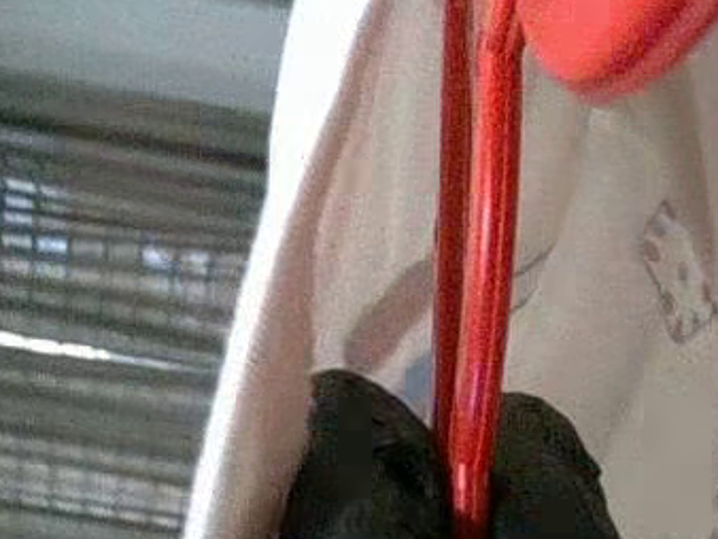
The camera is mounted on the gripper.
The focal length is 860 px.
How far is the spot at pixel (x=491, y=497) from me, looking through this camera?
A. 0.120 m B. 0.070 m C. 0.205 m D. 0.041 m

B

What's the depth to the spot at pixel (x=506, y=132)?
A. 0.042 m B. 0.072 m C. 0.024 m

B

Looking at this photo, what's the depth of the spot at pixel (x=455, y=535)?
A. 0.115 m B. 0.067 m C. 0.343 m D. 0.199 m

B

